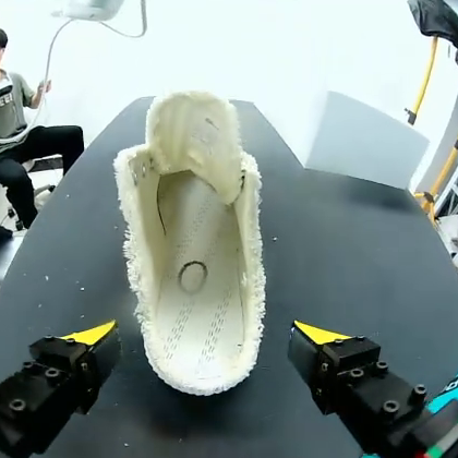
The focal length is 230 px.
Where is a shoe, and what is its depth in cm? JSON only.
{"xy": [196, 250], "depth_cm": 19.9}
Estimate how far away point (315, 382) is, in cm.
7.3
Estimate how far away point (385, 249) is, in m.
0.236
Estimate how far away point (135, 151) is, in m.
0.129
